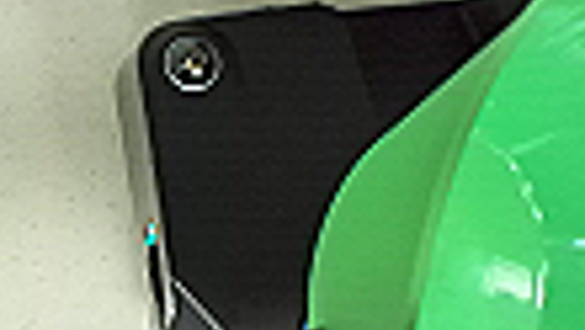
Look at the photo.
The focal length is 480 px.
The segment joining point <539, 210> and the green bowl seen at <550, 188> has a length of 9 mm.
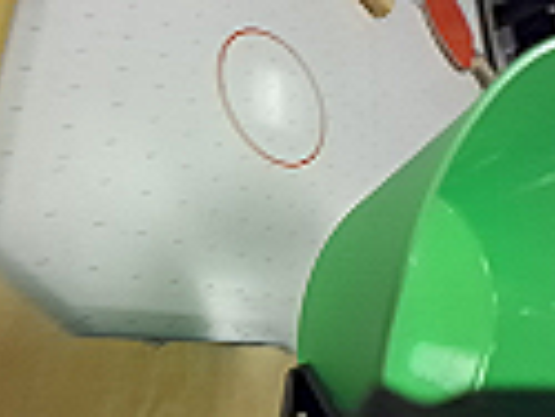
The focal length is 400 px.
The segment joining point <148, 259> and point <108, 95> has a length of 107 mm.
